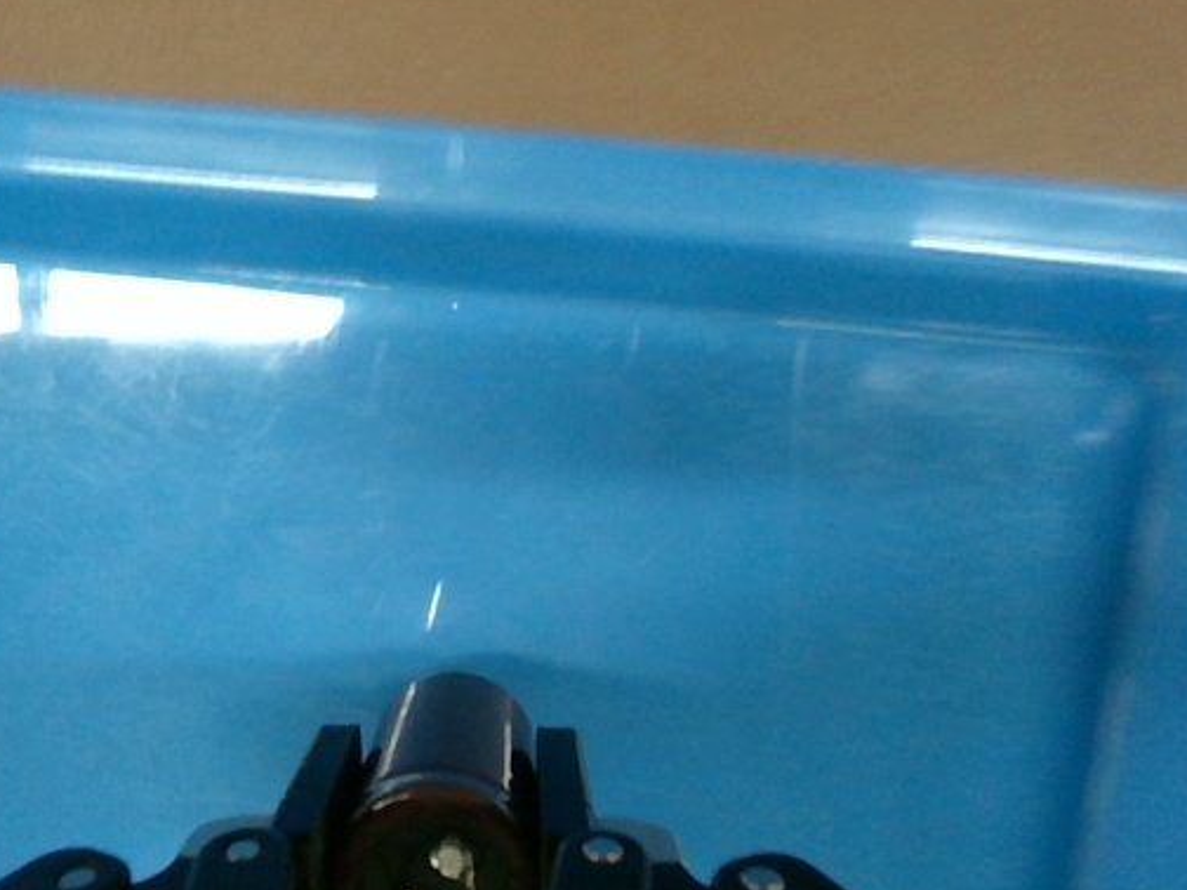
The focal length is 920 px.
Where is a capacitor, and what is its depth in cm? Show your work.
Pixel: (434, 881)
Endpoints: (347, 826), (535, 826)
Size in pixels = 535 − 347 = 188 px
Real size ≈ 2.6 cm
Distance = focal length × real size ÷ size in pixels = 920 × 2.6 ÷ 188 = 12.7 cm
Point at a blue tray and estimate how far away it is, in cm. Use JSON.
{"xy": [177, 429], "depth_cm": 17.8}
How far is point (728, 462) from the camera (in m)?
0.179
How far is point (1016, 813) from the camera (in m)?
0.190
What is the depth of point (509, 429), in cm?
17.8
